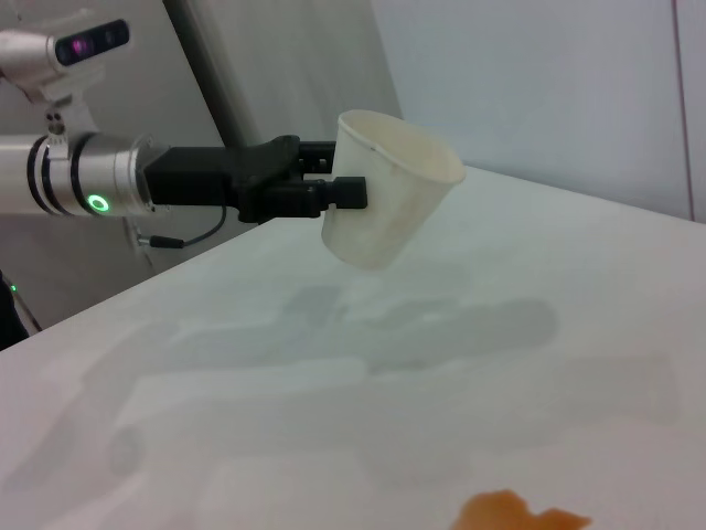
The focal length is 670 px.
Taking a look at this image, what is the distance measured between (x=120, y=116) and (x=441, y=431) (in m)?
1.880

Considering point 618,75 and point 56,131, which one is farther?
point 618,75

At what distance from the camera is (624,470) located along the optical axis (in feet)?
1.196

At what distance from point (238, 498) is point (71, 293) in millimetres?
1898

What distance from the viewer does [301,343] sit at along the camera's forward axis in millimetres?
568

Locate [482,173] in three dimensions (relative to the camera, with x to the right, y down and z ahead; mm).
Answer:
(143, -109, 782)

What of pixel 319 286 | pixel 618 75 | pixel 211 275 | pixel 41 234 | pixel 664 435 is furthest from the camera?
pixel 41 234

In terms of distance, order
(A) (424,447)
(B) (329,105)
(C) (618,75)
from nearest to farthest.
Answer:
(A) (424,447) → (C) (618,75) → (B) (329,105)

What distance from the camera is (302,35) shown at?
1516 mm

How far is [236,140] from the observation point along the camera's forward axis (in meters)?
2.294

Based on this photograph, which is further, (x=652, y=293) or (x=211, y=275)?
(x=211, y=275)

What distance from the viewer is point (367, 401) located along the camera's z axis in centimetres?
47.5

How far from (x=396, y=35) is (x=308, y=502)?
0.589m

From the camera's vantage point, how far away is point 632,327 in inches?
18.31

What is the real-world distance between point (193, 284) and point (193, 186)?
1.142 ft

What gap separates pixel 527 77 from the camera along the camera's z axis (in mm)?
654

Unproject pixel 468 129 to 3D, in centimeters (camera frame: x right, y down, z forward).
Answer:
(12.5, -15.9, 77.8)

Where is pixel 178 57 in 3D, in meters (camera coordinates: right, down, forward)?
(-0.574, -0.658, 2.119)

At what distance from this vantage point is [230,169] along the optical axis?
1.322 feet

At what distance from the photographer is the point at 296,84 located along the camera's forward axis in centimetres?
166.6

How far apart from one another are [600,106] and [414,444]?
352 millimetres

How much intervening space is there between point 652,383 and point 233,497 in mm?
272

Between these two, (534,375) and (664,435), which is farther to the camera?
(534,375)
